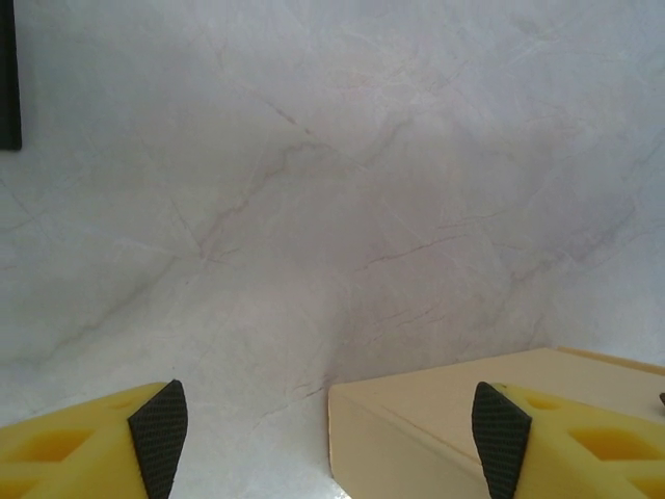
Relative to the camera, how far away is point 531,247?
24.2cm

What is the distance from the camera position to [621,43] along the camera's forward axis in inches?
12.61

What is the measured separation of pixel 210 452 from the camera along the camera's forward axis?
14.6 centimetres

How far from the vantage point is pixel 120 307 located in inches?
5.38

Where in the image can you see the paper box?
[468,400]

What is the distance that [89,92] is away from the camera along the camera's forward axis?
13.8cm

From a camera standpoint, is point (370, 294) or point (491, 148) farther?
point (491, 148)

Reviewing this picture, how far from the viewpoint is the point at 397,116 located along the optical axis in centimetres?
20.2

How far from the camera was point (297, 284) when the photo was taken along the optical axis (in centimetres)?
16.8

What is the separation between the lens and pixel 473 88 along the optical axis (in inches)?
9.09

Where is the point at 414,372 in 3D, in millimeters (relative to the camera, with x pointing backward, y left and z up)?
(-191, -41, -57)

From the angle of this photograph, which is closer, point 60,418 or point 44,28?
point 60,418

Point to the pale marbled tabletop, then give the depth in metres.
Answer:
(311,209), 0.175 metres

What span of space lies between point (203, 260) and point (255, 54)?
0.291 feet

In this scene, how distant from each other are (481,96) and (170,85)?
0.562 ft

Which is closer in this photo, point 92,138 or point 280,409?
point 92,138

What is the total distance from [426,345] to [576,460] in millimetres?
140

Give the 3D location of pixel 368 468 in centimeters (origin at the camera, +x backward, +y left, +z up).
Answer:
(-14.4, -1.5, -7.7)

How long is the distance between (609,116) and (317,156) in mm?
254
